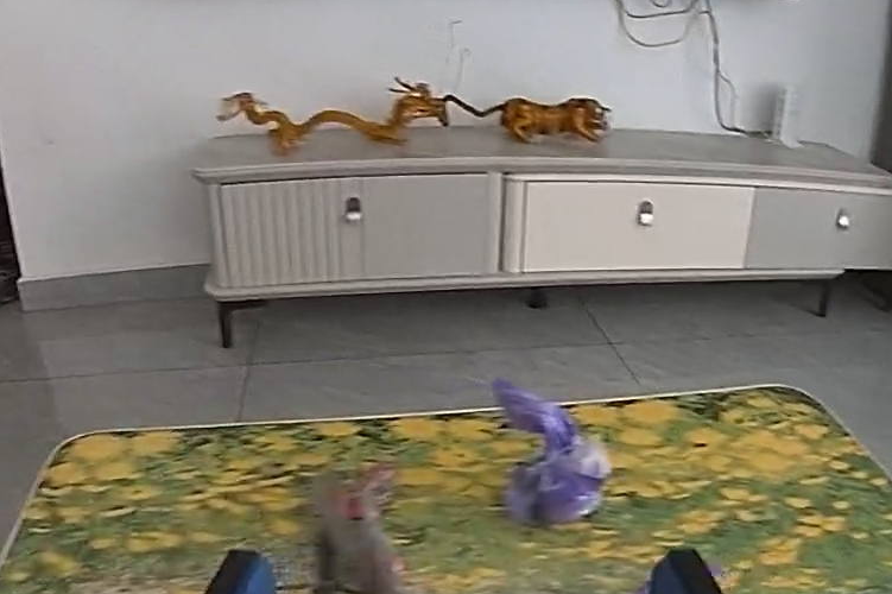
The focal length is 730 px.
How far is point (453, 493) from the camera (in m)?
0.45
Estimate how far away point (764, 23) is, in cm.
165.9
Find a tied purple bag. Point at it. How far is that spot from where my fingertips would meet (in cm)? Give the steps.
Where the fingertips would meet: at (463, 560), depth ≈ 13.1 cm
Tied purple bag: at (563, 482), depth ≈ 40.2 cm
Ahead = object depth − fingertip depth = 40.2 − 13.1 = 27.1 cm
Right of the fingertips ≈ 5.6 cm
Down from the fingertips ≈ 2.8 cm
Straight-line distance = √(ahead² + right² + down²) = √(27.1² + 5.6² + 2.8²) = 27.8 cm
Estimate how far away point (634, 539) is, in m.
0.41
